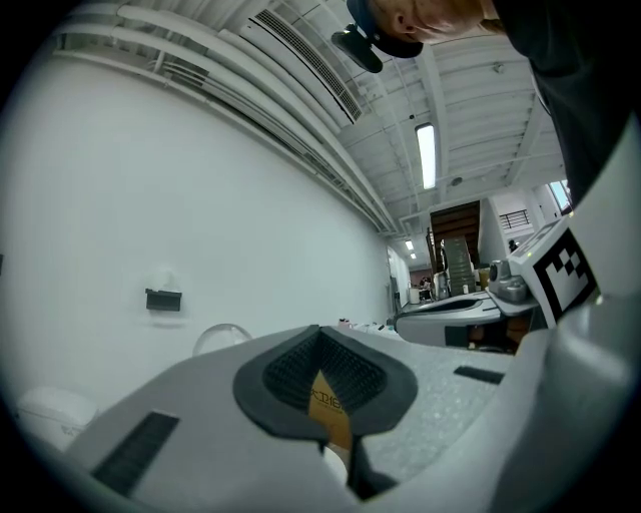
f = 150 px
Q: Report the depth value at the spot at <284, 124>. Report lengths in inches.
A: 42.9 inches
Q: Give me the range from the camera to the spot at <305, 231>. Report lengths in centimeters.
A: 146.5 centimeters
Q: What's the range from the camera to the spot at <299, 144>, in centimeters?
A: 137.3 centimeters
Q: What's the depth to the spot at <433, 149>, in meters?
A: 1.219 meters
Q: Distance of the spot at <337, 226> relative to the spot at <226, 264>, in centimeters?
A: 146.5 centimeters
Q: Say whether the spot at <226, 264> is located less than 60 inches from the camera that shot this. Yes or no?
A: yes
